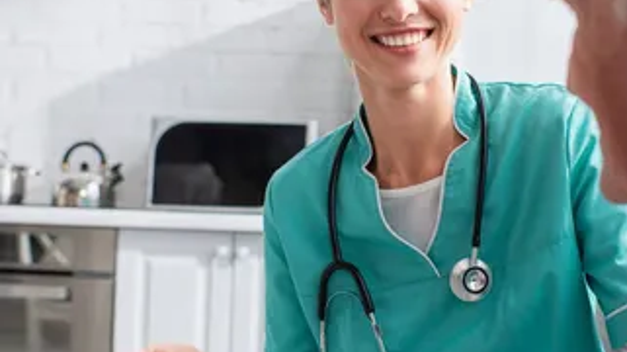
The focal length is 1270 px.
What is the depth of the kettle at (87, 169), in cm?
381.2
